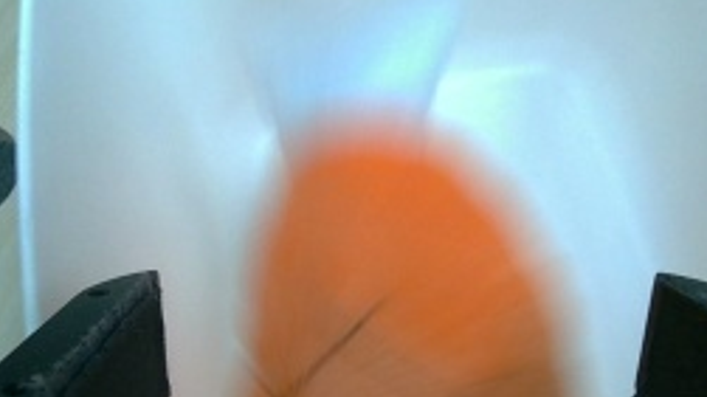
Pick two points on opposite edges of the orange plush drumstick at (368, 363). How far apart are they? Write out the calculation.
Physical size ≈ 12.0 cm
Endpoints: (252, 363), (559, 363)
Size in the image = 559 − 252 = 307 px
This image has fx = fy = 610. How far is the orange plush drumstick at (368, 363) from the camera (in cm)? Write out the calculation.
Depth = focal length × physical size ÷ size in the image = 610 × 12.0 ÷ 307 = 23.8 cm
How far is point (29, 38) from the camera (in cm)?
10.2
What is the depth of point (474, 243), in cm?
25.2
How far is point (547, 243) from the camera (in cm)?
25.3
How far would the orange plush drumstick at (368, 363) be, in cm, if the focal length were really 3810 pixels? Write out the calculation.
Depth = focal length × physical size ÷ size in the image = 3810 × 12.0 ÷ 307 = 148.9 cm
